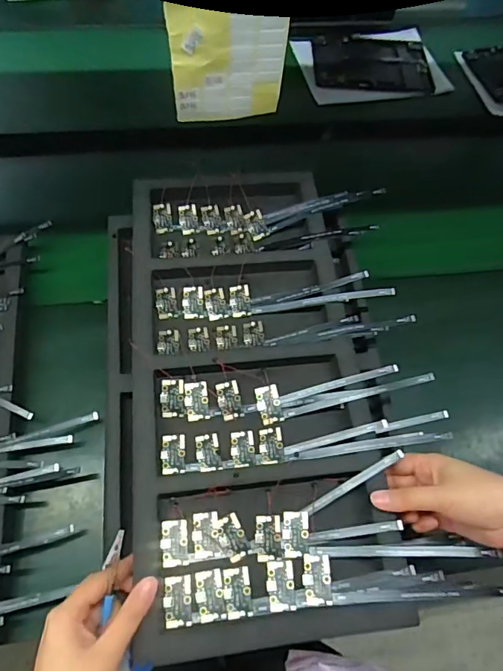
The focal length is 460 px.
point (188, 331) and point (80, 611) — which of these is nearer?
point (80, 611)

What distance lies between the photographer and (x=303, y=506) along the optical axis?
40.6cm

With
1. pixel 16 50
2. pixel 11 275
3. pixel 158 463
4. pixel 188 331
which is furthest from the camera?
pixel 16 50

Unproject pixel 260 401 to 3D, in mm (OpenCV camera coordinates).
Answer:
(9, 65, 450)

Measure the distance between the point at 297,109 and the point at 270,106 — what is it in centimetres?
51.8

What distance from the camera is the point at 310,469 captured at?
1.337ft

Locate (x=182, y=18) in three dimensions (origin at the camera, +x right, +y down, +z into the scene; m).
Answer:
(-0.049, -0.226, 0.326)

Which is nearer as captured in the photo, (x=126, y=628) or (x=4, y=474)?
(x=126, y=628)

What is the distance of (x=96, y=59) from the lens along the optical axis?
0.98m

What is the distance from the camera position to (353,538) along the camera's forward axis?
0.39 metres

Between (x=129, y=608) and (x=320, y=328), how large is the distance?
298 millimetres

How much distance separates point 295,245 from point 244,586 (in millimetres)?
349

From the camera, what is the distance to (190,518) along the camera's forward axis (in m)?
0.40

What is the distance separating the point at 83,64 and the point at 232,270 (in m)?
0.77

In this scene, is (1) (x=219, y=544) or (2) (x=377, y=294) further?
(2) (x=377, y=294)

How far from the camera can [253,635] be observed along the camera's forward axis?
0.36 metres

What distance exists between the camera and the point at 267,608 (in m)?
0.37

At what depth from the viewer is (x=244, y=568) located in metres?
0.39

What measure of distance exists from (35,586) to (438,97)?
1024mm

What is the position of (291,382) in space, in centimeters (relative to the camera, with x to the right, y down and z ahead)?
(4.0, 4.7, 45.4)

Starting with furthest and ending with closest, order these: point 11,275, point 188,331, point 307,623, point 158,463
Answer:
point 11,275 → point 188,331 → point 158,463 → point 307,623

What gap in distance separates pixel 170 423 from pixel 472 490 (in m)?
0.27

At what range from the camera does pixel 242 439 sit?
0.44 metres
